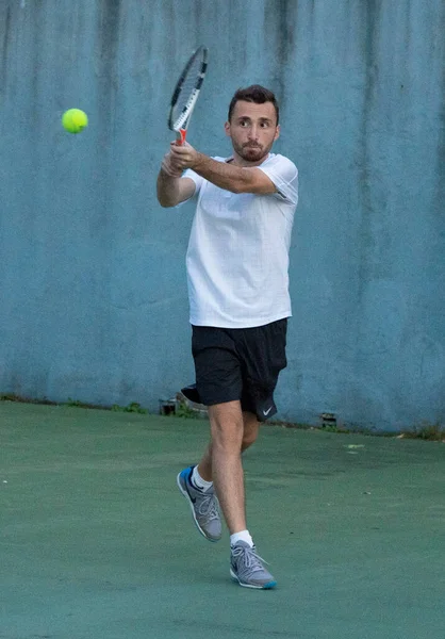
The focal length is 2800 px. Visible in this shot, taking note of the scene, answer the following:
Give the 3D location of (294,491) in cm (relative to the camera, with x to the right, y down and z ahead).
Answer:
(35, 83, 1355)

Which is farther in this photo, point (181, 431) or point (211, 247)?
point (181, 431)

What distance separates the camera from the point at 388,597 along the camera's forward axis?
29.9ft

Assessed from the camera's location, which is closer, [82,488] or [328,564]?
[328,564]

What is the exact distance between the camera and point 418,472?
1488 cm

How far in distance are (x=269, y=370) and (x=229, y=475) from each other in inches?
25.7

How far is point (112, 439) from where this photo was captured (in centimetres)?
1708

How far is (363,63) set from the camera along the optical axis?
704 inches

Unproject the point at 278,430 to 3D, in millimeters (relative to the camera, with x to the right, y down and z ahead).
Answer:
(362, 720, 18094)

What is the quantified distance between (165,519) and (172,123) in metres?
2.60

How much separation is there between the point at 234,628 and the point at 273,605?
25.7 inches

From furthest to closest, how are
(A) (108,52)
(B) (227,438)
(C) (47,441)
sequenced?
(A) (108,52), (C) (47,441), (B) (227,438)

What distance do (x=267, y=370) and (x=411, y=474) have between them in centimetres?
455

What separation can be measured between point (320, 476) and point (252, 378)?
4334 mm

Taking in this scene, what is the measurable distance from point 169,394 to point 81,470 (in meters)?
4.93

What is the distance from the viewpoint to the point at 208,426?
18.2 m

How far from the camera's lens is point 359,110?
17.9m

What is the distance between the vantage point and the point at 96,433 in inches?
690

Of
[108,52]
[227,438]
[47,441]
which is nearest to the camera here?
[227,438]

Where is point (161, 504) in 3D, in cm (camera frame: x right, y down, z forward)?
(-28, 84, 1265)

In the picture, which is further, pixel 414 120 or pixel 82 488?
pixel 414 120

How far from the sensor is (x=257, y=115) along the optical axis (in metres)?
10.3

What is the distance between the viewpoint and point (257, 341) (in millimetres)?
10242
